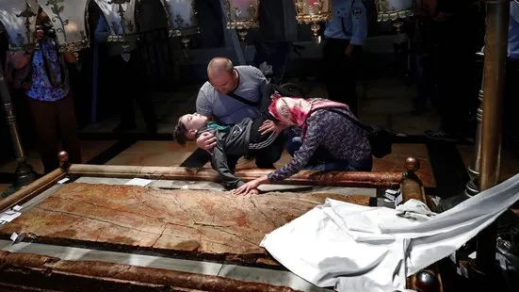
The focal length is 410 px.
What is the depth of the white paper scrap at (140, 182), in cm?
342.5
